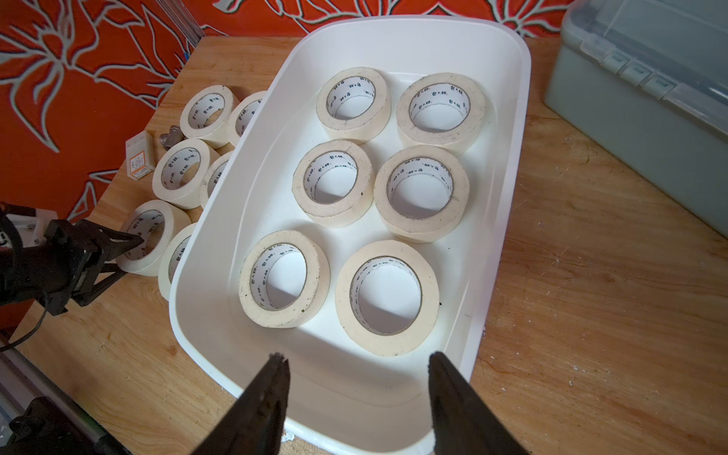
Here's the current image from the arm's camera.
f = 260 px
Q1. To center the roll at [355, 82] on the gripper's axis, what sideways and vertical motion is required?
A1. Left by 0.006 m / up by 0.091 m

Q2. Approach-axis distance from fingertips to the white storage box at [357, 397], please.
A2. Roughly 0.104 m

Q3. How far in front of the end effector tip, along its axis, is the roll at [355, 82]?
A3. Roughly 0.404 m

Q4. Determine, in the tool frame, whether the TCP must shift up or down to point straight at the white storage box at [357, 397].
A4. Down

